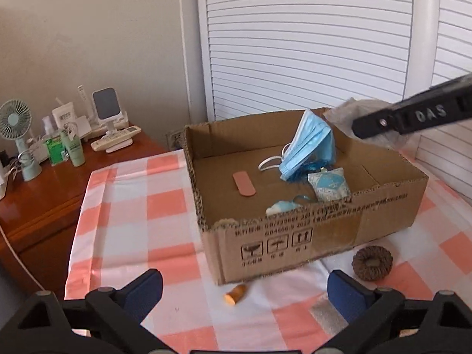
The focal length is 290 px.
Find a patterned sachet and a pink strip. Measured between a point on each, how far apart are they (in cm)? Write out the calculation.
Patterned sachet: at (327, 186), depth: about 33.3 cm
Pink strip: at (244, 183), depth: about 38.3 cm
Difference in the image plane: about 10.0 cm
Depth difference = 38.3 - 33.3 = 5.0 cm
Total distance = sqrt(difference in the image plane^2 + depth difference^2) = sqrt(10.0^2 + 5.0^2) = 11.2 cm
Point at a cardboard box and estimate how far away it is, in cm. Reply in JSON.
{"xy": [306, 239], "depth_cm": 26.6}
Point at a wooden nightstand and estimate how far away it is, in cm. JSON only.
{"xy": [57, 194], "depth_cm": 52.1}
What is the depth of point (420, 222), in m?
0.328
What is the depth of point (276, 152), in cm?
46.5
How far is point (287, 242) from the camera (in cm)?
26.0
